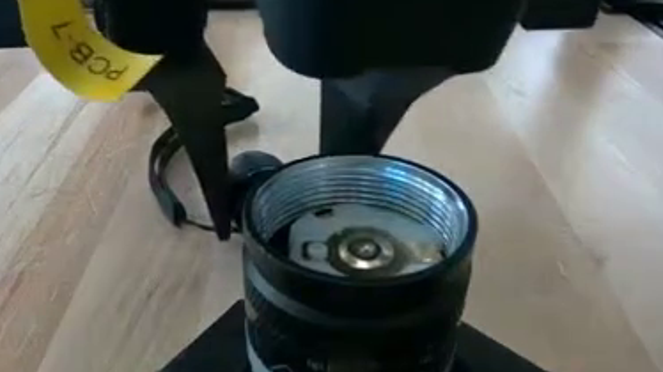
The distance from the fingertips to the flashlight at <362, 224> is 4 centimeters.
